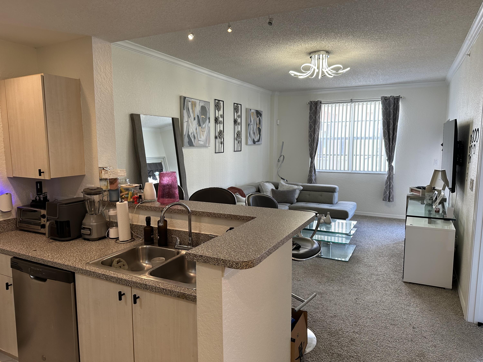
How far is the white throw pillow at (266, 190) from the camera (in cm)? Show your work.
Edge pixels: (259, 183), (275, 188)
Real span ≈ 31.5 cm
Apparent span = √((275 - 259)² + (188 - 183)²) = 17 px
Focal length ≈ 330 px
Depth = focal length · real span / apparent span = 330 · 31.5 / 17 = 611.5 cm
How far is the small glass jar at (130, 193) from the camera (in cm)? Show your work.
Edge pixels: (132, 183), (132, 203)
Real span ≈ 15.2 cm
Apparent span = 203 - 183 = 20 px
Depth = focal length · real span / apparent span = 330 · 15.2 / 20 = 250.8 cm
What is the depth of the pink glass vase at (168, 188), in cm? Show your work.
Edge pixels: (167, 171), (167, 203)
Real span ≈ 24.6 cm
Apparent span = 203 - 171 = 32 px
Depth = focal length · real span / apparent span = 330 · 24.6 / 32 = 253.7 cm
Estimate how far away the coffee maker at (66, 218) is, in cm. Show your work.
Edge pixels: (66, 199), (66, 240)
Real span ≈ 30.4 cm
Apparent span = 240 - 199 = 41 px
Depth = focal length · real span / apparent span = 330 · 30.4 / 41 = 244.7 cm
